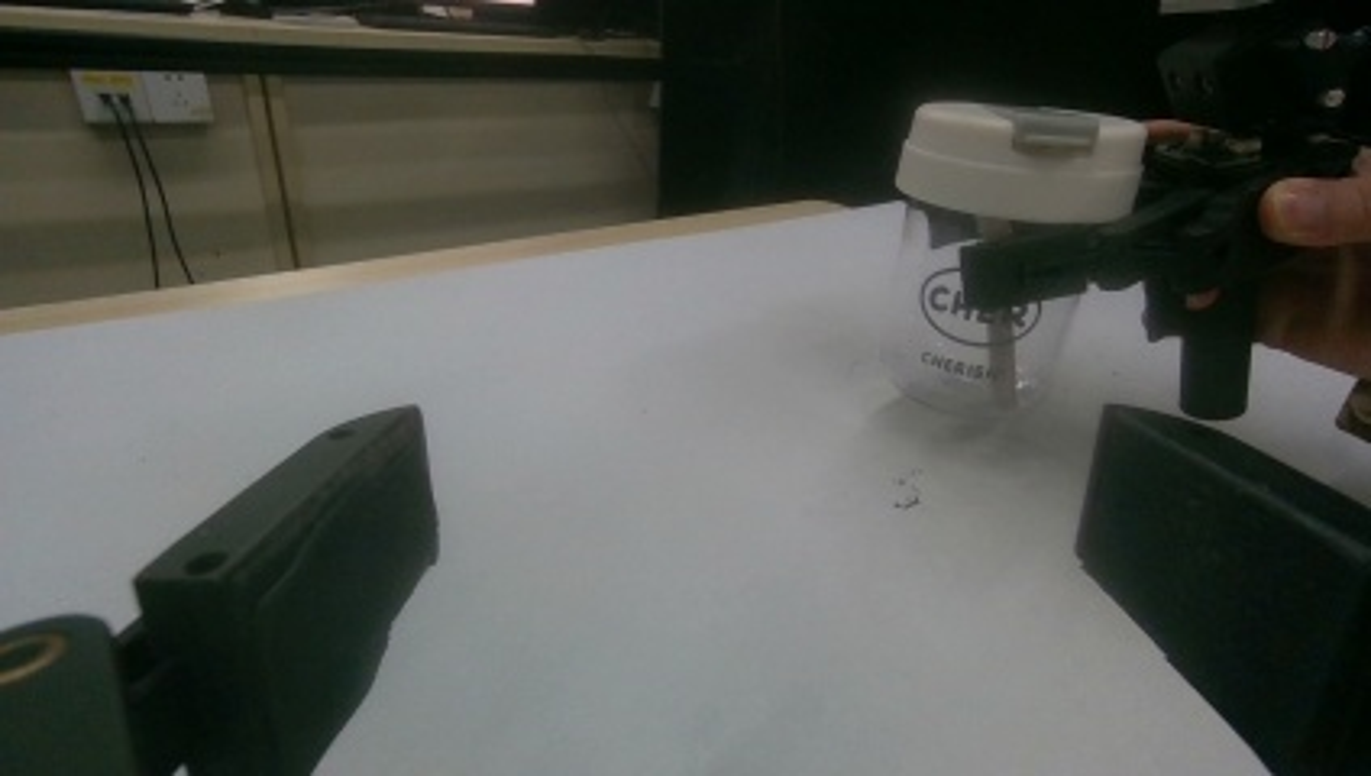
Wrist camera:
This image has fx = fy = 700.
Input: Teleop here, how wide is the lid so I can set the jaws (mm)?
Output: 36
